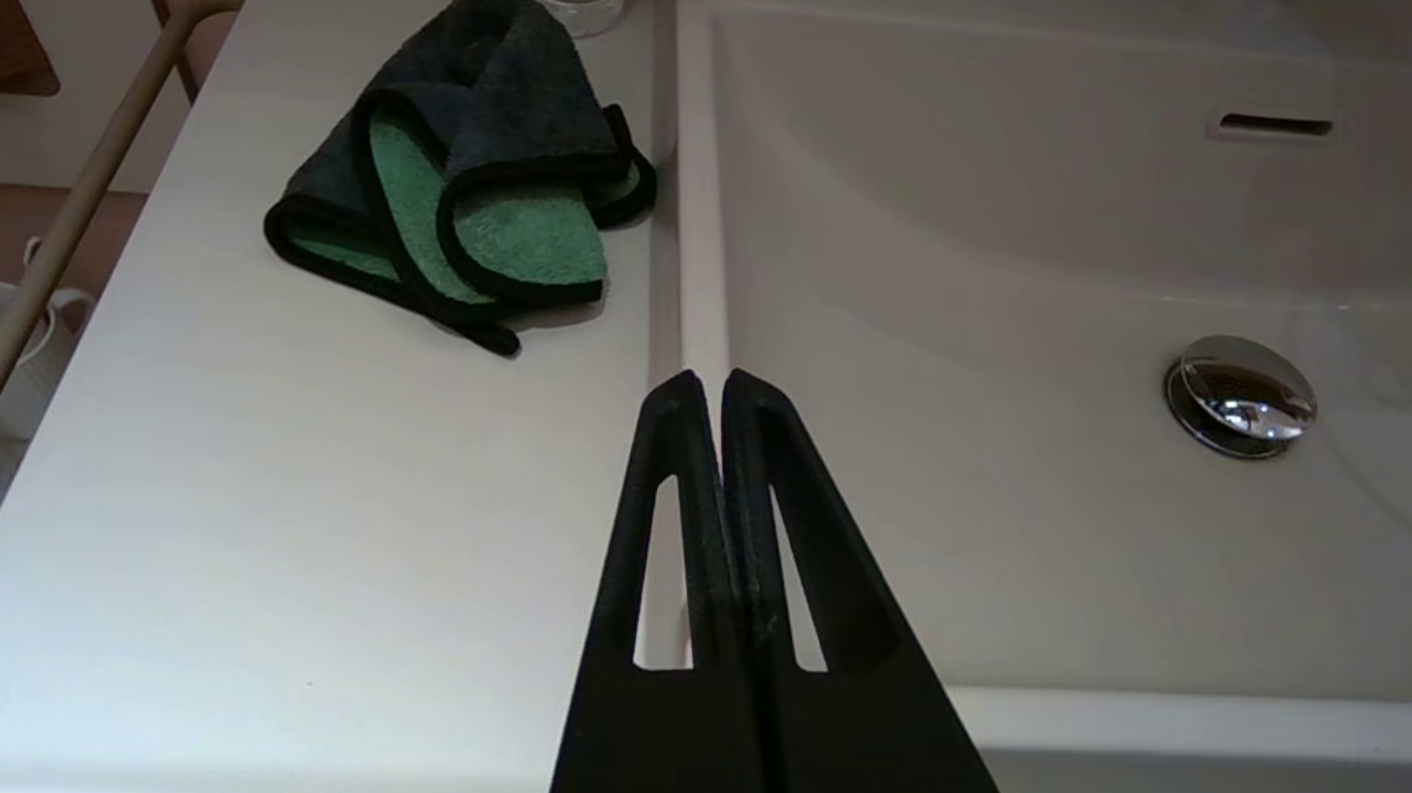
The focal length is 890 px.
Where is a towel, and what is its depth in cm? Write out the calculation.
Location: (471, 171)
Edges: (363, 92), (606, 292)
Size in the image = √((606 − 363)² + (292 − 92)²) = 315 px
Actual size ≈ 13.0 cm
Distance from the camera = focal length × actual size / size in the image = 890 × 13.0 / 315 = 36.7 cm
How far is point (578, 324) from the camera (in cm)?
36.1
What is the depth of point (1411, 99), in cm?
43.3
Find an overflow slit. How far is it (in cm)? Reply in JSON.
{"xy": [1269, 125], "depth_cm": 44.3}
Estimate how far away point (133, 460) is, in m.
0.30
